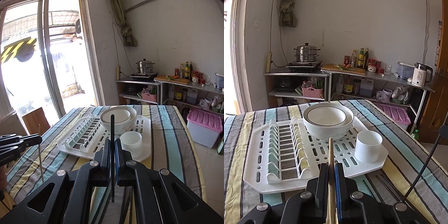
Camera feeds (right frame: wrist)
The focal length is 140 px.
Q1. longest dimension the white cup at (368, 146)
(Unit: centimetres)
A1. The real-world length of the white cup at (368, 146) comes to approximately 9 centimetres.

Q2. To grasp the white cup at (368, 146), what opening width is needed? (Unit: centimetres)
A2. The white cup at (368, 146) measures 6 centimetres across.

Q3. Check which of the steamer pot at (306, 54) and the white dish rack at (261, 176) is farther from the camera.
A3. As for the steamer pot at (306, 54) and the white dish rack at (261, 176), the farther away is the steamer pot.

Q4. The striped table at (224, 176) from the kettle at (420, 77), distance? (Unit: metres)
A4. The real-world distance between the striped table at (224, 176) and the kettle at (420, 77) is approximately 1.58 metres.

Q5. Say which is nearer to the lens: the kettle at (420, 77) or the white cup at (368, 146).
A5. From the camera's viewpoint, the closer of the kettle at (420, 77) and the white cup at (368, 146) is the white cup.

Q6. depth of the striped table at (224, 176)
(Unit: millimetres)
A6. From the lens, the striped table at (224, 176) is about 284 millimetres away.

